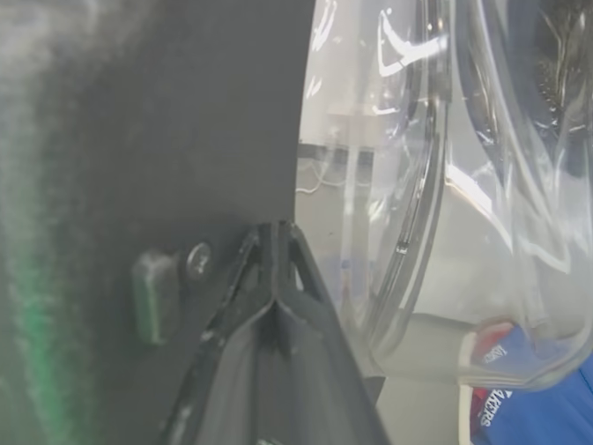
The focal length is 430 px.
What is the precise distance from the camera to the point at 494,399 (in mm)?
484

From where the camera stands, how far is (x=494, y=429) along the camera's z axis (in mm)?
469

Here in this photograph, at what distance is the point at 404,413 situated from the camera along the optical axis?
58.1 cm

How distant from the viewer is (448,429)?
56.3cm
